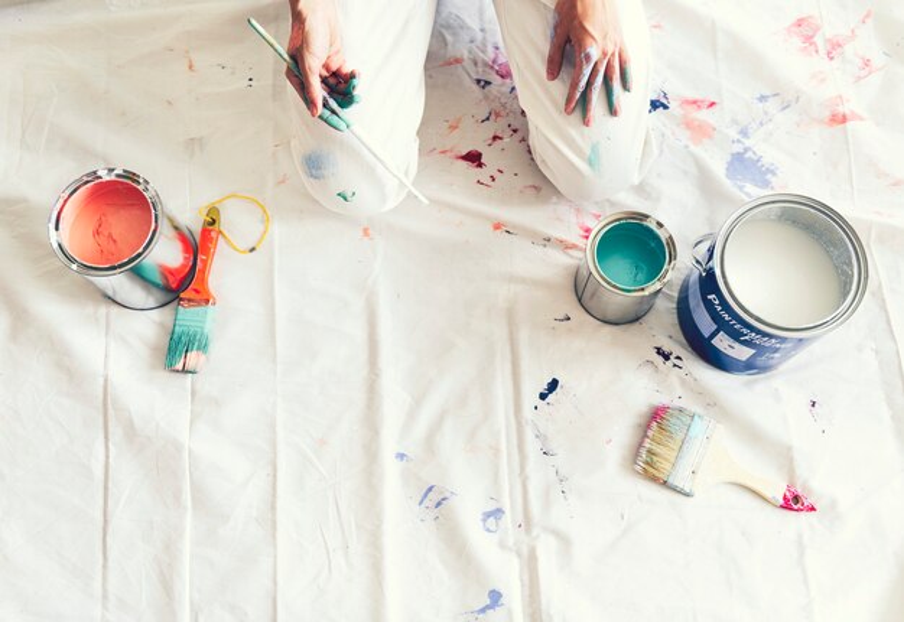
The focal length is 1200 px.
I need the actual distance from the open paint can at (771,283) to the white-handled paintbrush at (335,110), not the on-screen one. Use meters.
~0.50 metres
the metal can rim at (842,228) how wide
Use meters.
~0.16 metres
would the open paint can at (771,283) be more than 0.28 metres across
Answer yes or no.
no
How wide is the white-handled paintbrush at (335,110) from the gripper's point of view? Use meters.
~0.01 metres
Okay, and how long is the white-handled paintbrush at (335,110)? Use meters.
~0.27 metres
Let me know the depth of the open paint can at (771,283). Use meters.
~1.30 metres
